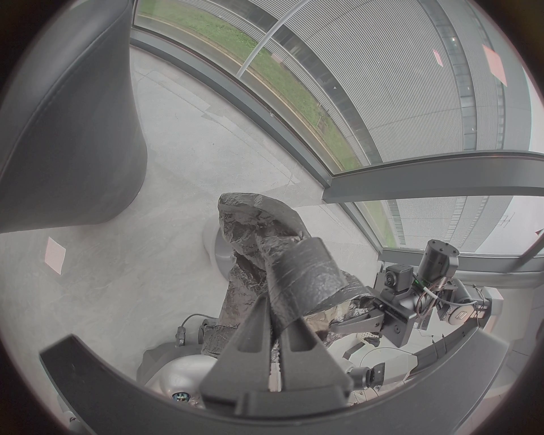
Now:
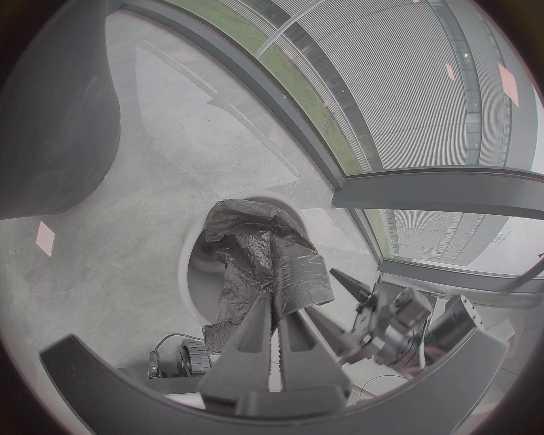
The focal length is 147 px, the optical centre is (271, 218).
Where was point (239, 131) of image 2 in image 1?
[237, 149]
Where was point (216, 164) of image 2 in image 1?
[223, 177]
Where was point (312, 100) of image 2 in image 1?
[295, 115]
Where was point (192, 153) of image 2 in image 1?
[203, 171]
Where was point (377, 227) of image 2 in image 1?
[371, 218]
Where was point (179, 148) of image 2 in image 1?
[193, 168]
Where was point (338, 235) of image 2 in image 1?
[332, 228]
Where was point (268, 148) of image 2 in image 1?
[262, 160]
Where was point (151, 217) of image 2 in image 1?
[177, 221]
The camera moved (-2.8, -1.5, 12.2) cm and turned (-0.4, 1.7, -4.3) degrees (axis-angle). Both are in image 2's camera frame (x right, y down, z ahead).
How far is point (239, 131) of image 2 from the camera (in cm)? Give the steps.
In image 1: (237, 149)
Lens distortion: too large to triangulate
Depth by eye ≈ 40.5 cm
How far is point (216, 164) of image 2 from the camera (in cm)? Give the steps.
In image 1: (223, 177)
Lens distortion: small
Without the rotation = (223, 177) rotated by (0.4, -1.7, 4.3) degrees = (221, 172)
Shift in y = 172 − 164 = 8 px, too small to triangulate
Depth by eye ≈ 37.6 cm
